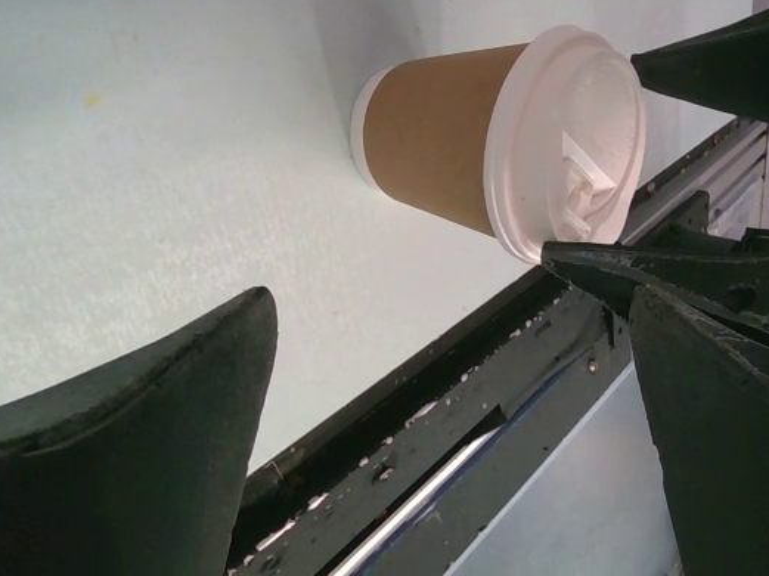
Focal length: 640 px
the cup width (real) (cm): 8.2
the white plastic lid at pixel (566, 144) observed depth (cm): 22.3
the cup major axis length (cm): 11.7
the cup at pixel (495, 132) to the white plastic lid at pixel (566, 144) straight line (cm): 3.0
